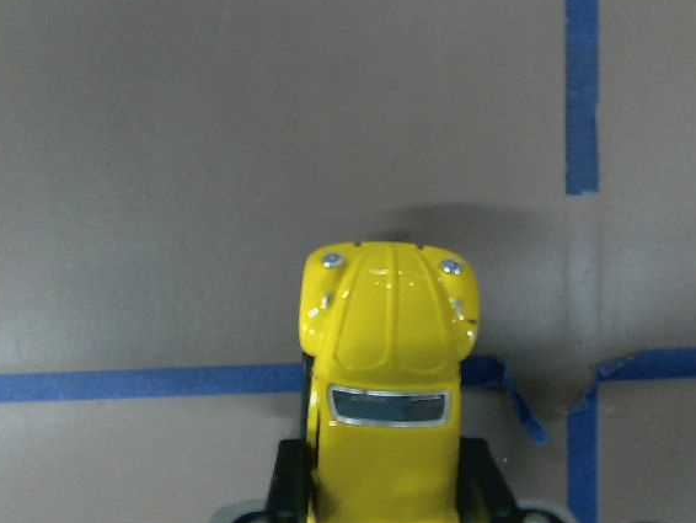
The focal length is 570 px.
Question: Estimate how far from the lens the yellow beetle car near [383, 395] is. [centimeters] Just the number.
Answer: 13.9

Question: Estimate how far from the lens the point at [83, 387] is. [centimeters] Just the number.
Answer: 19.8

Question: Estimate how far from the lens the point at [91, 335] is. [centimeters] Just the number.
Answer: 19.6

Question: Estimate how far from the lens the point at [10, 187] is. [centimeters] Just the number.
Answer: 19.1

